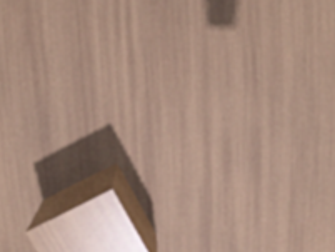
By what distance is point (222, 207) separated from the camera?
214 millimetres

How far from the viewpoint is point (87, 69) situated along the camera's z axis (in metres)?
0.201

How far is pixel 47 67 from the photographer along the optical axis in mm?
200

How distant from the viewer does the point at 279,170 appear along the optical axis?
212 millimetres

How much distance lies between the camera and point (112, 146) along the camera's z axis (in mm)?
207

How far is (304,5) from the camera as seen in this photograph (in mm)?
200
